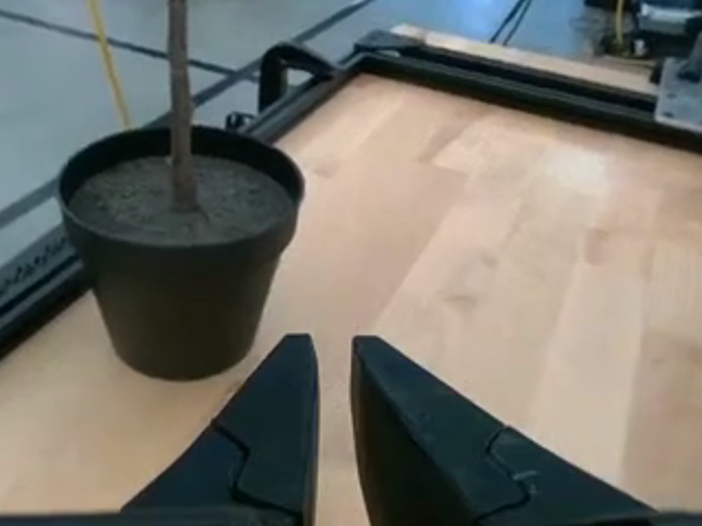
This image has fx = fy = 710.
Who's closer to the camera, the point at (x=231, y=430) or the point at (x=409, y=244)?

The point at (x=231, y=430)

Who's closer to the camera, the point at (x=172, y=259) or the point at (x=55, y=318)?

The point at (x=172, y=259)

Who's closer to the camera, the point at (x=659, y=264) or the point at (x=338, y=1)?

The point at (x=659, y=264)

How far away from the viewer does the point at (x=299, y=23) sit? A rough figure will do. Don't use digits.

One hundred thirty-three inches

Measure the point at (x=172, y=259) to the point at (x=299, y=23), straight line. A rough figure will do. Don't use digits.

One hundred thirty inches

